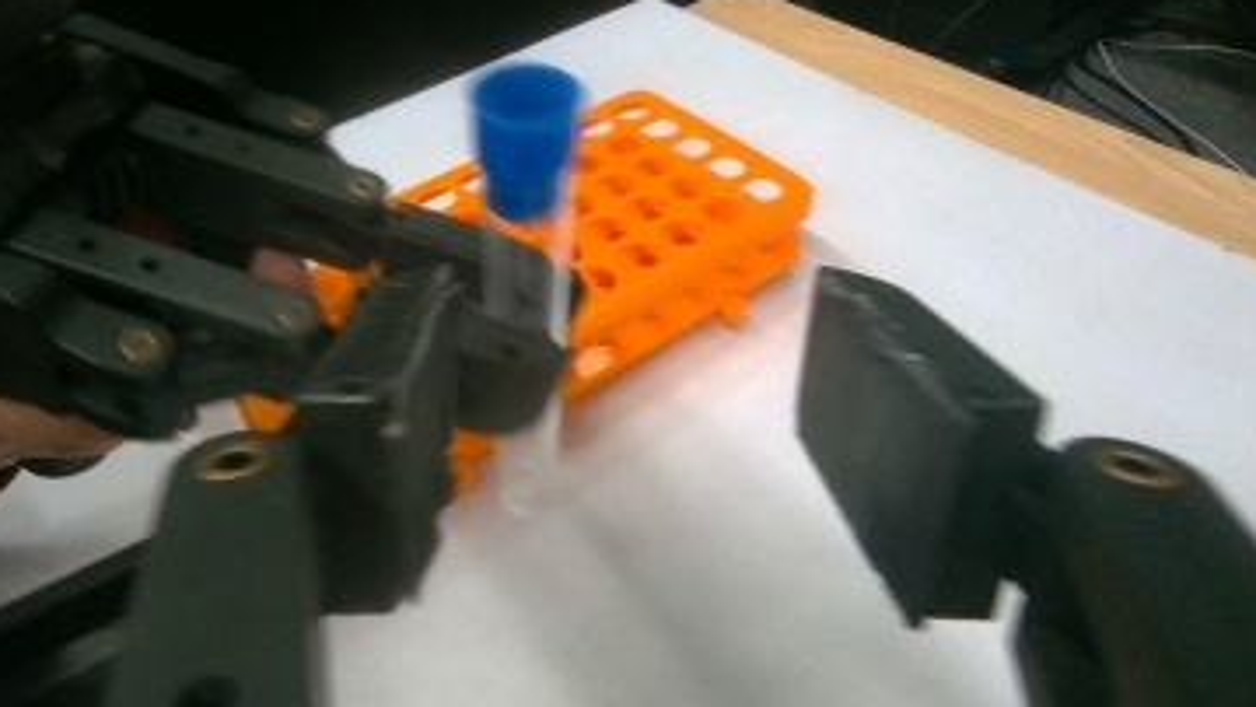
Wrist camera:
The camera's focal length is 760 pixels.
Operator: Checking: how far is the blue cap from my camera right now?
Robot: 10.7 centimetres
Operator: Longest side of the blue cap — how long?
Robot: 2.2 centimetres
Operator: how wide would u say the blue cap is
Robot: 1.3 centimetres
